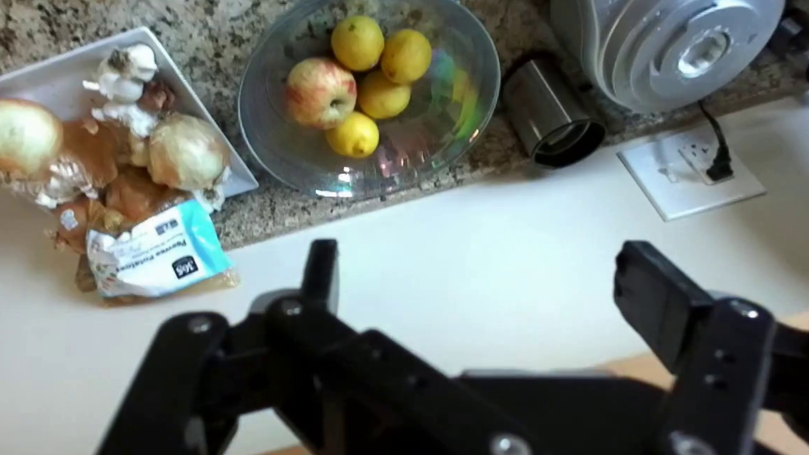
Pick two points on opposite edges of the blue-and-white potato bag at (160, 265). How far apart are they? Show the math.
Real span ≈ 9.9 cm
Edges: (147, 219), (169, 293)
Span in the image = sqrt((169 - 147)^2 + (293 - 219)^2) = 77 px
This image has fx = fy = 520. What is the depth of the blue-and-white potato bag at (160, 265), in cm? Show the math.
Distance = focal length * real span / span in the image = 520 * 9.9 / 77 = 66.9 cm
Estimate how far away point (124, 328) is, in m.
0.679
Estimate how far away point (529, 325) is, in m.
0.583
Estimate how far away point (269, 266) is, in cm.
69.0
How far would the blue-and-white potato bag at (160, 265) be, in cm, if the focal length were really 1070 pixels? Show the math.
Distance = focal length * real span / span in the image = 1070 * 9.9 / 77 = 137.6 cm
